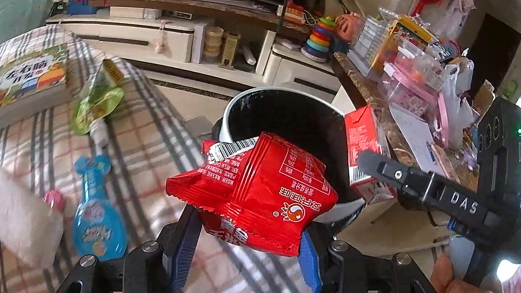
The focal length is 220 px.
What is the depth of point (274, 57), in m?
1.052
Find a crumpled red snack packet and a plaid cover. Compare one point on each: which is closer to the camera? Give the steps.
Crumpled red snack packet: pixel (256, 189), depth ≈ 9.6 cm
Plaid cover: pixel (155, 131), depth ≈ 22.6 cm
Compare the depths: 9.6 < 22.6
Closer to the camera: crumpled red snack packet
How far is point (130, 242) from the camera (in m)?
0.147
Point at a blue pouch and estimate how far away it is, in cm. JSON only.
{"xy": [95, 214], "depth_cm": 13.9}
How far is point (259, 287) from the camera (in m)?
0.146
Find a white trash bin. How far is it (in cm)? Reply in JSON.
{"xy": [227, 120], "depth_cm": 23.6}
